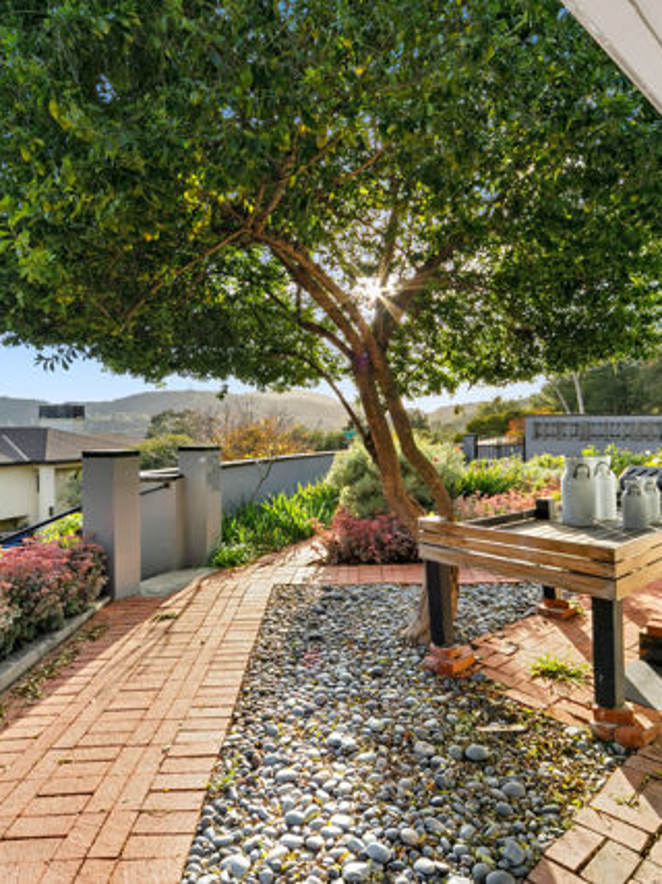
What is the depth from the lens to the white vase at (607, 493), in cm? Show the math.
Edge pixels: (605, 455), (608, 522)
True span across the view ~ 39.0 cm
Span in the image = sqrt((608 - 605)**2 + (522 - 455)**2) = 67 px
Focal length ~ 550 px
Depth = focal length * true span / span in the image = 550 * 39.0 / 67 = 320.1 cm
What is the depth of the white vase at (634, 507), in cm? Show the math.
Edge pixels: (631, 480), (636, 530)
True span across the view ~ 28.5 cm
Span in the image = sqrt((636 - 631)**2 + (530 - 480)**2) = 50 px
Depth = focal length * true span / span in the image = 550 * 28.5 / 50 = 313.5 cm
